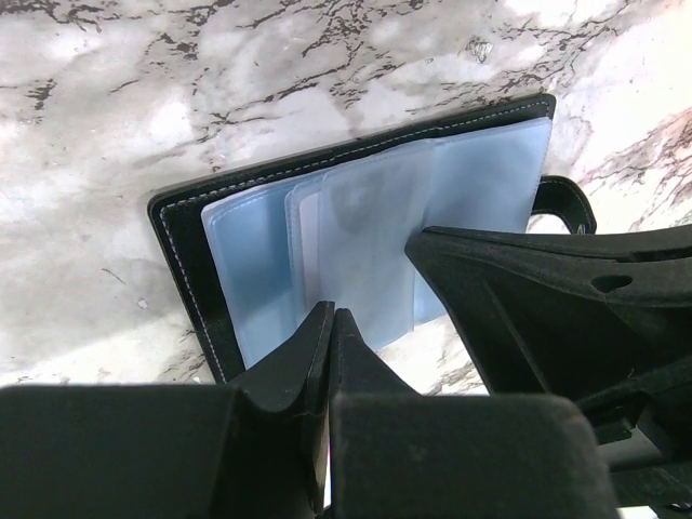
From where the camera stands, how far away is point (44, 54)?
9.4cm

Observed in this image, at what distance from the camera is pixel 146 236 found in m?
0.128

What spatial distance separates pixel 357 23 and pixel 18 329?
0.135m

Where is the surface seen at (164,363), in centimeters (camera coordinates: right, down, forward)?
(-6.9, 3.7, 15.8)

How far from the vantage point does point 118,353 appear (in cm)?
14.6

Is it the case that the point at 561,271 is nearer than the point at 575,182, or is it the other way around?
the point at 561,271

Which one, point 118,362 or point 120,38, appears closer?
point 120,38

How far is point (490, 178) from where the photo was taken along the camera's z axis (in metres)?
0.170

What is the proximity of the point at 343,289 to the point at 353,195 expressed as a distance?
0.126 ft

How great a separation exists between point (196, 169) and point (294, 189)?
3.0cm

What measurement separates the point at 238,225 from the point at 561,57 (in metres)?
0.142

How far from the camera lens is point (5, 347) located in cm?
12.6

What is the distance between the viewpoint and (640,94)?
0.667 feet

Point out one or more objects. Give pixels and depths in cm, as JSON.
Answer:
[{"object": "sleeves", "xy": [357, 231], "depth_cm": 15.3}]

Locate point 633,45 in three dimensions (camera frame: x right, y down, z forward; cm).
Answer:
(12.3, -9.5, 18.2)

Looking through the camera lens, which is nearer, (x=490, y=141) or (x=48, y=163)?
(x=48, y=163)

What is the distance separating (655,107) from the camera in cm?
21.5

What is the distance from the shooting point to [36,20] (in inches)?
3.56
